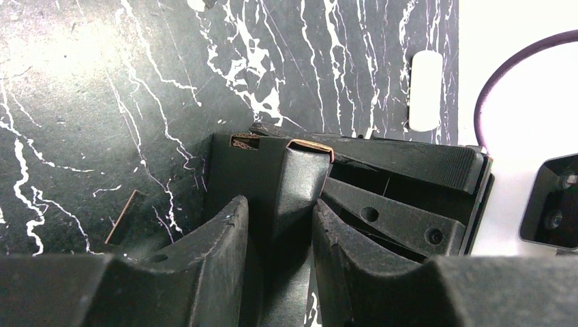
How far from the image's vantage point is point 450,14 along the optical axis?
0.489 m

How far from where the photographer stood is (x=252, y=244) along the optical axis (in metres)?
0.141

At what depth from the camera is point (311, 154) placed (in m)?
0.134

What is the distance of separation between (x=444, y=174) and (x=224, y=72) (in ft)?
0.465

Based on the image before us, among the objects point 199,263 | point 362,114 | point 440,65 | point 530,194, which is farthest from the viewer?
point 440,65

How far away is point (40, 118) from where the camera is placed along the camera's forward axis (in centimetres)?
12.5

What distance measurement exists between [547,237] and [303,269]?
110mm

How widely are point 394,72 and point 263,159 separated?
0.289 meters

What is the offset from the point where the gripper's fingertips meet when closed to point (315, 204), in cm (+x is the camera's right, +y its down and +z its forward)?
(1.7, 0.0, -1.2)

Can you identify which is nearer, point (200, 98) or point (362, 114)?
point (200, 98)

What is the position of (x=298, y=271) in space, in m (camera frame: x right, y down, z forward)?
(0.007, 0.050, 0.140)

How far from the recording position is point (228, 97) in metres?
0.193

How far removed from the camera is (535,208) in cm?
14.1

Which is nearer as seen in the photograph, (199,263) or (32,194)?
(199,263)

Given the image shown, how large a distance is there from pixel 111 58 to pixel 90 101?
23 mm

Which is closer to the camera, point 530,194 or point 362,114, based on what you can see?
point 530,194

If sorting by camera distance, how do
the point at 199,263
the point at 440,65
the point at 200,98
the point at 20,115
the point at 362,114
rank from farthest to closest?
the point at 440,65 → the point at 362,114 → the point at 200,98 → the point at 20,115 → the point at 199,263

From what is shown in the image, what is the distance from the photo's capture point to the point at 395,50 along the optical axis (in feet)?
1.171

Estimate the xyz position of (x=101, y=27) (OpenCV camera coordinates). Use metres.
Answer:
(-0.086, -0.065, 0.137)

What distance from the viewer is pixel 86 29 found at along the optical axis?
0.437ft

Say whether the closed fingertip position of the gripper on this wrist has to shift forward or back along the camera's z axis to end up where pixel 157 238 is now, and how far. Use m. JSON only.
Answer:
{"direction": "forward", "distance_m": 0.020}

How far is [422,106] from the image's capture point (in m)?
0.400

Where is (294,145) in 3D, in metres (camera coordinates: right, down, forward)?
(0.005, -0.010, 0.135)

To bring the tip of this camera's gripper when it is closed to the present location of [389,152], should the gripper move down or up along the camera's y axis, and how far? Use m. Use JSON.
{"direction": "up", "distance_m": 0.025}

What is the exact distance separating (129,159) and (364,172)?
0.451ft

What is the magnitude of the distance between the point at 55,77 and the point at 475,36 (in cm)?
63.9

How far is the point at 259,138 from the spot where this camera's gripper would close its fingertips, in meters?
0.033
